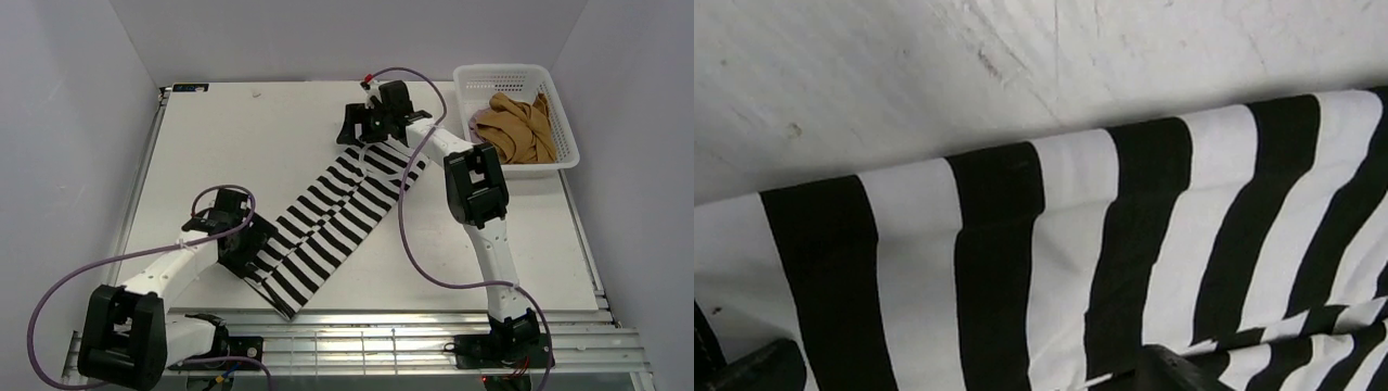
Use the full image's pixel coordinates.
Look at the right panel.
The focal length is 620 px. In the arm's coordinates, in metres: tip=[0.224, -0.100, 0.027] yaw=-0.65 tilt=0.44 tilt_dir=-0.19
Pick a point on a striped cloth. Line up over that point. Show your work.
Striped cloth: at (1014, 263)
Going straight down, the gripper lands at: (950, 328)
Error right in the image ≈ 0.017 m
Error up in the image ≈ 0.016 m
Image right, in the arm's axes = (cos(yaw), sin(yaw)) = (cos(-0.65), sin(-0.65)) = (0.796, -0.605)
Image up, in the arm's axes = (-sin(yaw), cos(yaw)) = (0.605, 0.796)
Move = error right × image right + error up × image up = 0.017 × (0.796, -0.605) + 0.016 × (0.605, 0.796) = (0.023, 0.002) m
Goal = tip + move = (0.224, -0.100) + (0.023, 0.002) = (0.247, -0.098) m
Distance to move = √(0.023² + 0.002²) = 0.023 m
Lined up to begin with (within 0.02 m)? 0.023 ≥ 0.02, so no
